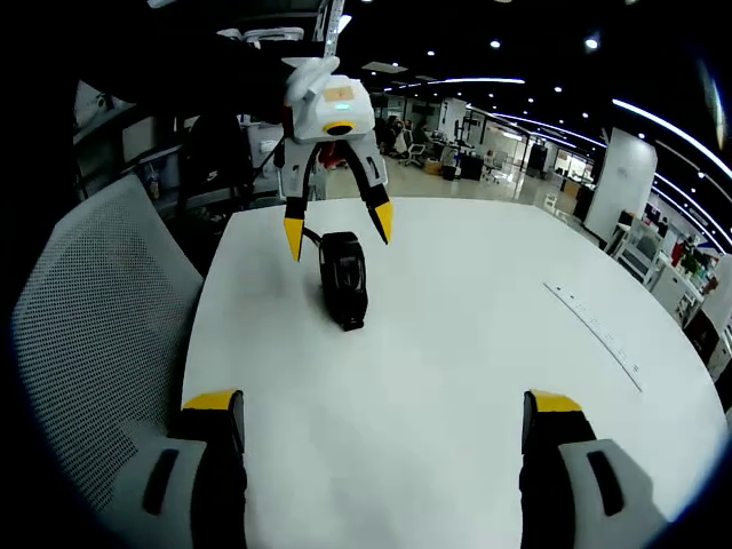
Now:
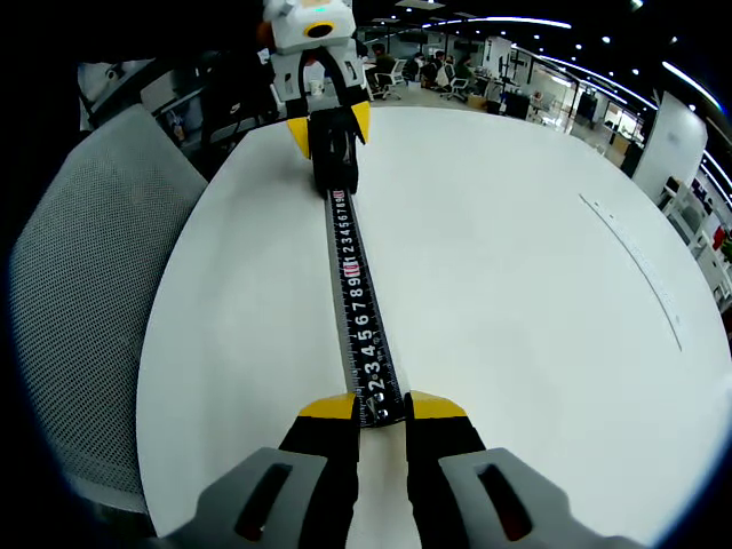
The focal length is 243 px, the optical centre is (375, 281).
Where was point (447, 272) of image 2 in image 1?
[450, 385]
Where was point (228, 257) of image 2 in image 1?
[255, 379]
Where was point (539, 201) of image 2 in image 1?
[510, 300]
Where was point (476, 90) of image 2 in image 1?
[432, 156]
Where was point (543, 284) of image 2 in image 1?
[519, 377]
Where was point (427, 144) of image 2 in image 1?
[410, 249]
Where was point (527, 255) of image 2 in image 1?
[506, 356]
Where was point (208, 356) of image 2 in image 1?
[267, 473]
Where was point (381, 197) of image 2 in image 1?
[385, 318]
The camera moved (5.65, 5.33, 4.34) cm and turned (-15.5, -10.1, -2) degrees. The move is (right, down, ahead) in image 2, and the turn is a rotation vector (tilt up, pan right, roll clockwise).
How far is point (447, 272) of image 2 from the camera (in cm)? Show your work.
In image 1: (450, 385)
Lens distortion: too large to triangulate
Depth by eye ~ 17.8 cm
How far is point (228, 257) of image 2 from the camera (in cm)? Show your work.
In image 1: (255, 379)
Lens distortion: too large to triangulate
Depth by eye ~ 19.4 cm
